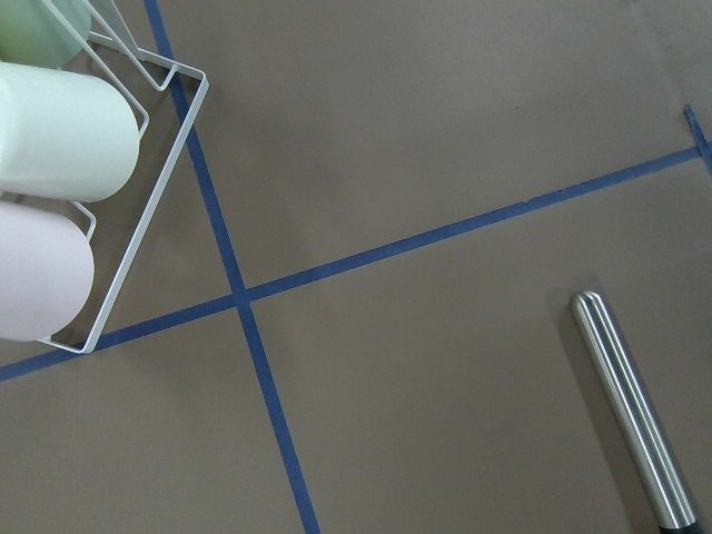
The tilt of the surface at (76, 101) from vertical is 29°.
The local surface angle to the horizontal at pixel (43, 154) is 79°.
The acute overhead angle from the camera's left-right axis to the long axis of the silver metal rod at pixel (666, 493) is 70°.
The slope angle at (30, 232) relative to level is 74°.
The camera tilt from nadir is 11°.
